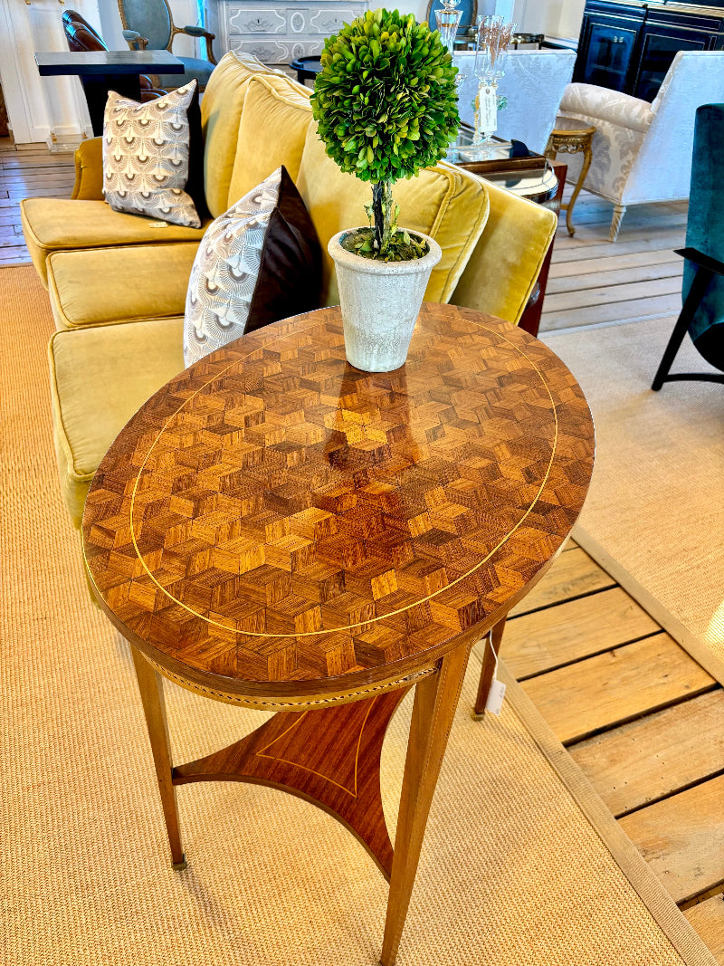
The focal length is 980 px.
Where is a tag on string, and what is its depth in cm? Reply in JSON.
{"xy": [494, 686], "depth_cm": 175.3}
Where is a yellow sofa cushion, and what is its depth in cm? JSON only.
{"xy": [104, 392], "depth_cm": 204.0}
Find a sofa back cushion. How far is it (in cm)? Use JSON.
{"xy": [416, 200], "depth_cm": 193.7}
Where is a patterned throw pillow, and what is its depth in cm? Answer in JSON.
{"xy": [253, 269], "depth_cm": 198.3}
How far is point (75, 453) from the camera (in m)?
1.896
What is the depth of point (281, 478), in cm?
142.6
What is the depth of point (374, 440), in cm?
149.9
